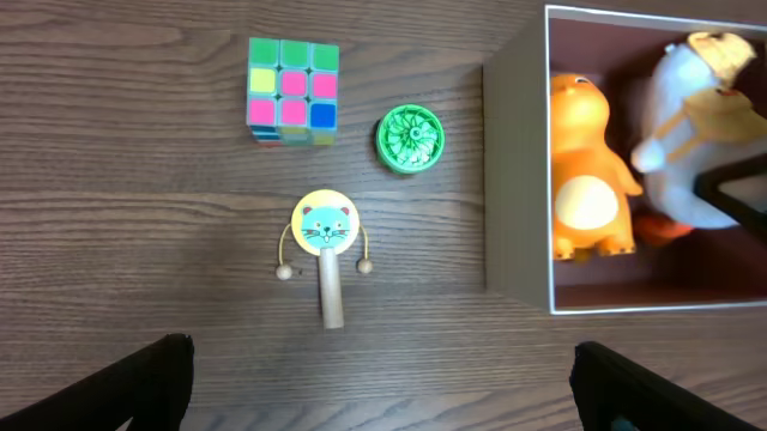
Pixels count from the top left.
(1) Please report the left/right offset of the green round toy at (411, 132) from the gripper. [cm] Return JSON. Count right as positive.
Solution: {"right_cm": 2.0}
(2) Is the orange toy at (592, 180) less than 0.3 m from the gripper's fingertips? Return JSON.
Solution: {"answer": true}
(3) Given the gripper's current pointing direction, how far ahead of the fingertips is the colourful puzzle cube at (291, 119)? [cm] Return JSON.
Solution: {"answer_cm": 17.7}
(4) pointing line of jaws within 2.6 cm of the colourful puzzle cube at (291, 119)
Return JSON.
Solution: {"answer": false}
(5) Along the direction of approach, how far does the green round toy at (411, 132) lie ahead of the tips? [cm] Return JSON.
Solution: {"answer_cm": 22.2}
